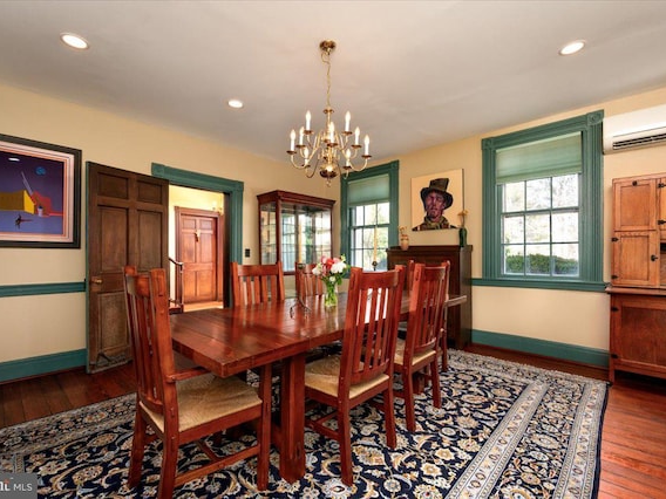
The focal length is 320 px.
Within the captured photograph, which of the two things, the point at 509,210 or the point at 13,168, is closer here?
the point at 13,168

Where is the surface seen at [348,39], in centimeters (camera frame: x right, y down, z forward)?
(11, -146, 223)

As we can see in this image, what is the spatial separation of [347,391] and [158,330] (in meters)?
0.93

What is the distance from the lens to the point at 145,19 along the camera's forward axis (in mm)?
2044

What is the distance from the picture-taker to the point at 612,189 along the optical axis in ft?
9.71

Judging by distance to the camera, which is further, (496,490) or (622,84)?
(622,84)

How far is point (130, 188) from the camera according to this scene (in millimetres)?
3417

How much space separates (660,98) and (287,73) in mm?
3413

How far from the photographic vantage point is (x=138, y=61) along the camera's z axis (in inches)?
98.0

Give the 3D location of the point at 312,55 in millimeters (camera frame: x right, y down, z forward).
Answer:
(-155, -1466, 2425)

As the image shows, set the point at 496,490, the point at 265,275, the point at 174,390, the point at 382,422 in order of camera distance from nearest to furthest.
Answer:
the point at 174,390 → the point at 496,490 → the point at 382,422 → the point at 265,275

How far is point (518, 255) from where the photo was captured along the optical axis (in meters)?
3.89

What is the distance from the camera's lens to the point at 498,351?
150 inches

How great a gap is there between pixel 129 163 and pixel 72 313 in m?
1.70

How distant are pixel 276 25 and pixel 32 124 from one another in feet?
8.63

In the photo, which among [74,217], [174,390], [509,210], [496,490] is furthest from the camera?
[509,210]

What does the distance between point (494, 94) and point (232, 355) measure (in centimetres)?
322

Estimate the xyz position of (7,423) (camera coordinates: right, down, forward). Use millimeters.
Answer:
(-2221, 1187, 2185)

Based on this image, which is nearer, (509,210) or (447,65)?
(447,65)

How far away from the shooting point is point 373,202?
5287mm

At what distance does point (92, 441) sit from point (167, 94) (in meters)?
2.84

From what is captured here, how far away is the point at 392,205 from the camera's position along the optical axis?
4.99 meters

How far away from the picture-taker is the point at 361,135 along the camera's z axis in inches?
161
